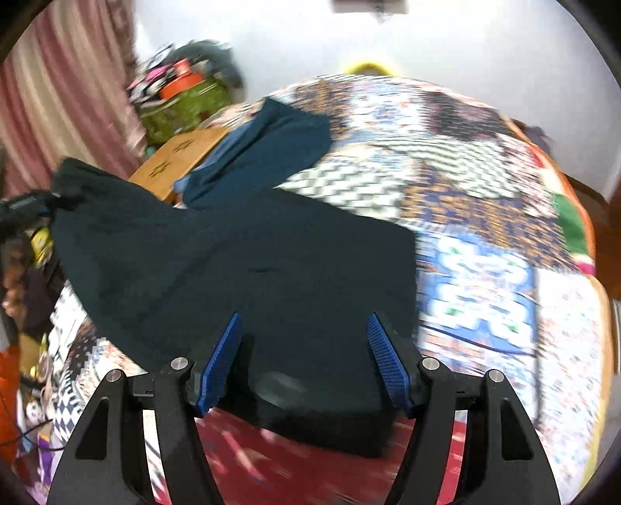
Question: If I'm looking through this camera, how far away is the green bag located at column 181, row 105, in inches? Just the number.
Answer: 44.1

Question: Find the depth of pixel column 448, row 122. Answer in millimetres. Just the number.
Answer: 428

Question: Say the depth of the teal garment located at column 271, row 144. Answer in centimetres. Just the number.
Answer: 45.9

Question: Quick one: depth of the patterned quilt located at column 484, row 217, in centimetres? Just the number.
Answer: 26.8

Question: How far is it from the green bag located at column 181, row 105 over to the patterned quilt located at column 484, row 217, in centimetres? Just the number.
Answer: 158.9

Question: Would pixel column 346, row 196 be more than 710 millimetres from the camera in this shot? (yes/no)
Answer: No

